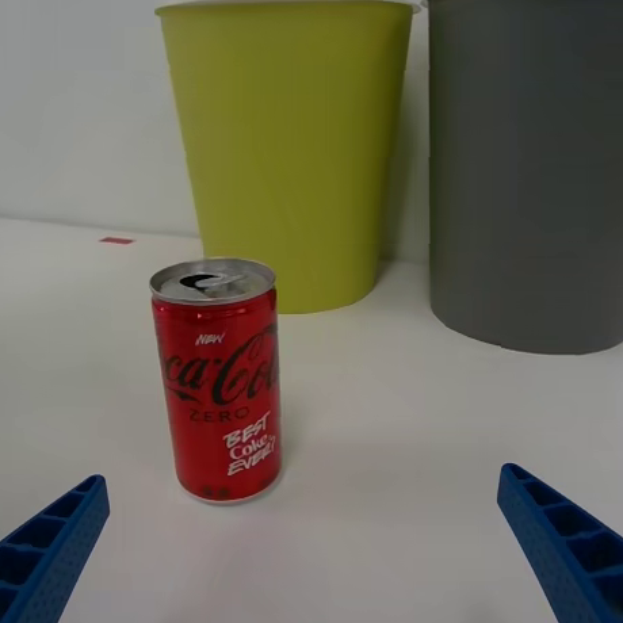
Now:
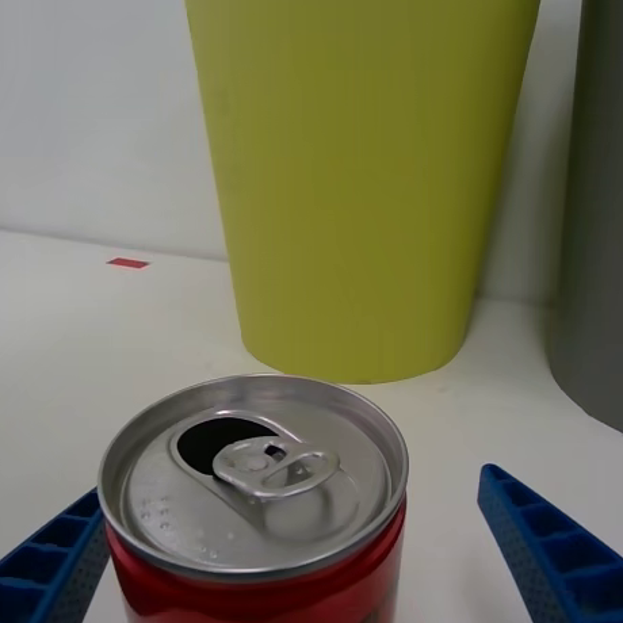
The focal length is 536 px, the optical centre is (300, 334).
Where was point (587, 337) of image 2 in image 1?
[443, 275]
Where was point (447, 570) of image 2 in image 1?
[334, 401]
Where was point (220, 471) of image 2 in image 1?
[197, 283]
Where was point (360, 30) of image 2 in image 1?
[282, 72]
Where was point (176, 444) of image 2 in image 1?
[178, 278]
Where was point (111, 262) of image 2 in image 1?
[103, 240]
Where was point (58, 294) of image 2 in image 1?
[62, 263]
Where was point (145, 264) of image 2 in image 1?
[131, 241]
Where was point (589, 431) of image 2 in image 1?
[445, 337]
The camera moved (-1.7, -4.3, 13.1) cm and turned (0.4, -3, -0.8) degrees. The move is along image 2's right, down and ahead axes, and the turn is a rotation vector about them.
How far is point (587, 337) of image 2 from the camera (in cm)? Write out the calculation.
Match in image 1: (443, 275)
Lens distortion: small
Without the rotation = (443, 275) rotated by (-0.4, 3, 0.8) degrees = (474, 280)
Disparity in x = 474 - 587 = -113 px
Pixels from centre = 474 - 300 = 174 px
Depth = (focal length · move right - pixels from centre · move ahead) / disparity = (536 · (-1.7) - 174 · 13.1) / (-113) = (-911.2 - 2279.4) / (-113) = -3190.6 / (-113) = 28.2 cm
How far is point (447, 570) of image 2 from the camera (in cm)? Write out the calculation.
Match in image 1: (334, 401)
Lens distortion: small
Without the rotation = (334, 401) rotated by (-0.4, 3, 0.8) degrees = (361, 406)
Disparity in y = 406 - 570 = -164 px
Pixels from centre = 406 - 334 = 72 px
Depth = (focal length · move down - pixels from centre · move ahead) / disparity = (536 · (-4.3) - 72 · 13.1) / (-164) = (-2304.8 - 943.2) / (-164) = -3248 / (-164) = 19.8 cm
